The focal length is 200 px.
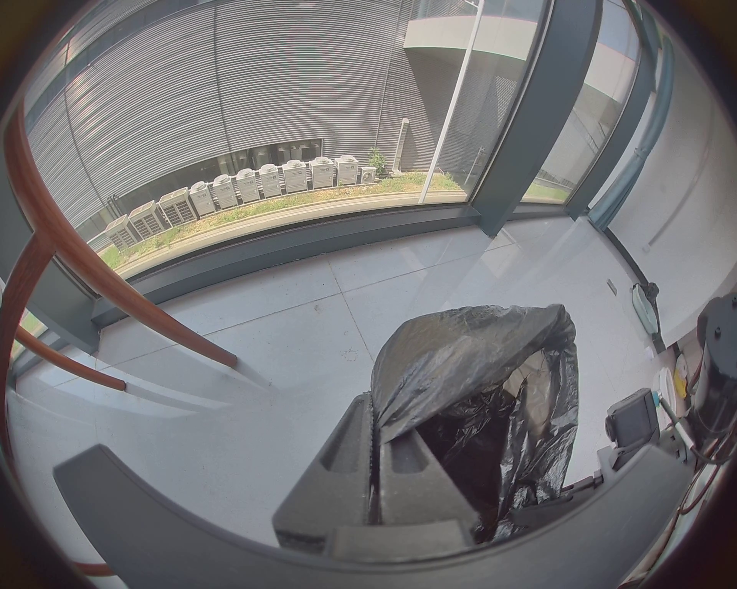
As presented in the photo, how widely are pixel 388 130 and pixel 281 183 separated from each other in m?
0.301

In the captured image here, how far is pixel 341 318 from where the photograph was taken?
451 mm

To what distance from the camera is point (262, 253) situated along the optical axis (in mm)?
462

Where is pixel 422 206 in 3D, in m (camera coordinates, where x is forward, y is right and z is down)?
(0.669, 0.195, -0.318)

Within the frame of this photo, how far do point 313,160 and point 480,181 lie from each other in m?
0.637

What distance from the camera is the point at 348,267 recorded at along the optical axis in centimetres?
53.7

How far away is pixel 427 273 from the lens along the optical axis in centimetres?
56.3

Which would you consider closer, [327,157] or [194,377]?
[194,377]

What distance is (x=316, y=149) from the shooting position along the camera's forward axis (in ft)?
1.300

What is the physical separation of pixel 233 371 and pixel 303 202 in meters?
0.444

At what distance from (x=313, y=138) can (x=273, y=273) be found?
0.346 metres

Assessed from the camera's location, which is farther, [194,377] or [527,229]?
[527,229]

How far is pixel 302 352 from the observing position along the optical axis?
0.396 metres

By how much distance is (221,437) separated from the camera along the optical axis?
10.80 inches

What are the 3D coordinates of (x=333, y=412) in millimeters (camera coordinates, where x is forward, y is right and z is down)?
(340, -65, 222)

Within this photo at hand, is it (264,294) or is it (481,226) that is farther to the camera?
(481,226)

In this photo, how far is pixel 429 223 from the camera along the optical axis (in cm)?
63.7

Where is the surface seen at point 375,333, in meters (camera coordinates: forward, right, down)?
(0.443, 0.017, 0.086)

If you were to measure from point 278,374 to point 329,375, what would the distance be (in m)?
0.103

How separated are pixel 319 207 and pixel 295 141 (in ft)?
0.620

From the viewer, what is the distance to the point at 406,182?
569mm

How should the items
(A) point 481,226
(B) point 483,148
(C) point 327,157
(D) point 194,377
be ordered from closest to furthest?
(D) point 194,377 → (C) point 327,157 → (B) point 483,148 → (A) point 481,226

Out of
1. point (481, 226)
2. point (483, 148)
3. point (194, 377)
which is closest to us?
point (194, 377)
